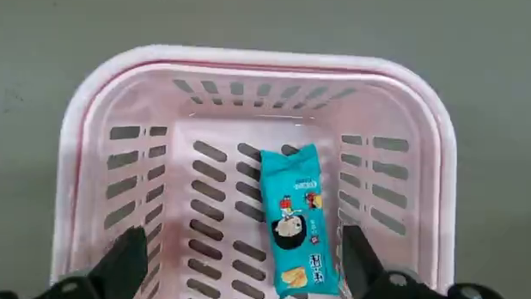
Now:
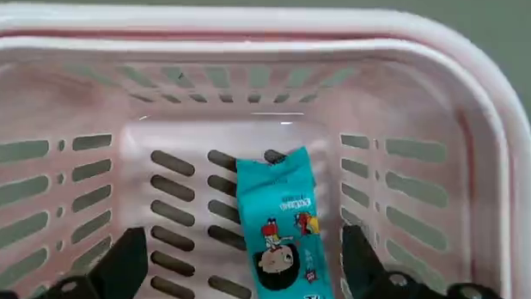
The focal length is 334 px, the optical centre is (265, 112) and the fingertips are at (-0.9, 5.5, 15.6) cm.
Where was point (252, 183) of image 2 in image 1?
[273, 169]
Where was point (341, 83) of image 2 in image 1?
[344, 98]
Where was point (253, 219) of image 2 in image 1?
[272, 195]
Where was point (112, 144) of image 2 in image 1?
[167, 134]
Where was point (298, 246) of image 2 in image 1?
[306, 216]
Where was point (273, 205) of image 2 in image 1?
[288, 186]
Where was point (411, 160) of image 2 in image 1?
[389, 151]
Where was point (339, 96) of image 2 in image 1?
[342, 107]
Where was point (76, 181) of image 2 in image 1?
[150, 158]
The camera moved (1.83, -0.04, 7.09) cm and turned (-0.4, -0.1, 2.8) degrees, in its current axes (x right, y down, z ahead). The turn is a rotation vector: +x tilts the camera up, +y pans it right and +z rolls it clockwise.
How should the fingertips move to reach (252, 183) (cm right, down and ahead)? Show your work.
Same point in image 1: (273, 169)
Lens distortion: small
Without the rotation = (273, 169) rotated by (0.4, 0.1, -2.8) degrees = (276, 166)
Disparity in x = 276 - 252 = 24 px
Pixels from centre = 276 - 265 = 11 px
Depth = (focal length × move right - pixels from centre × move ahead) / disparity = (334 × 1.83 - 11 × 7.09) / 24 = (611.22 - 77.99) / 24 = 533.23 / 24 = 22.2 cm
Right of the camera = (x - centre x) × depth / focal length = (252 - 265) × 22.2 / 334 = -0.9 cm
Down from the camera = (y - centre y) × depth / focal length = (183 - 112) × 22.2 / 334 = 4.7 cm
Offset = (right, down, depth) - fingertips = (-0.9, 4.7, 22.2) - (-0.9, 5.5, 15.6) = (0.0, -0.8, 6.6) cm
Would the fingertips close on that exact spot? no
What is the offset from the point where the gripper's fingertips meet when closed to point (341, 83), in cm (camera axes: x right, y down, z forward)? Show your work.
Same point in image 1: (344, 98)
Lens distortion: small
Without the rotation = (344, 98) rotated by (0.4, 0.1, -2.8) degrees = (344, 92)
Disparity in y = 92 - 83 = 9 px, too small to triangulate
Estimated depth ≈ 15.8 cm
Right of the camera = (x - centre x) × depth / focal length = (341 - 265) × 15.8 / 334 = 3.6 cm
Down from the camera = (y - centre y) × depth / focal length = (83 - 112) × 15.8 / 334 = -1.4 cm
Offset = (right, down, depth) - fingertips = (3.6, -1.4, 15.8) - (-0.9, 5.5, 15.6) = (4.5, -6.9, 0.2) cm
Would the fingertips close on that exact spot? no
